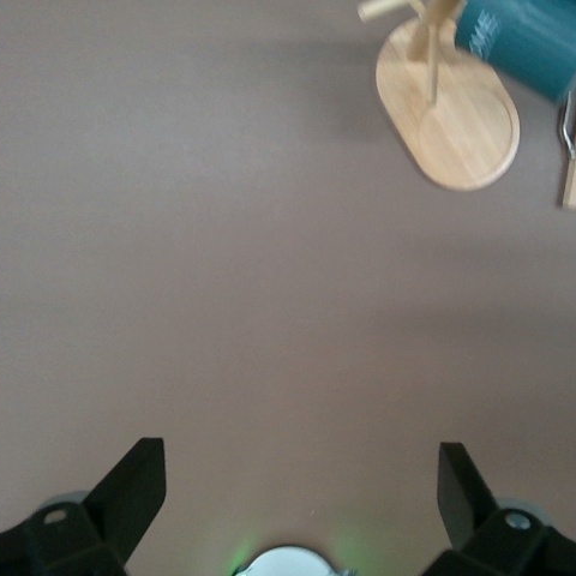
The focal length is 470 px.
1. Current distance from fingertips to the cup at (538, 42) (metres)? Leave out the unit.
0.330
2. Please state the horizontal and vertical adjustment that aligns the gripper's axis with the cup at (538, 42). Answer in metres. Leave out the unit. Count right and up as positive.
(0.157, 0.225)
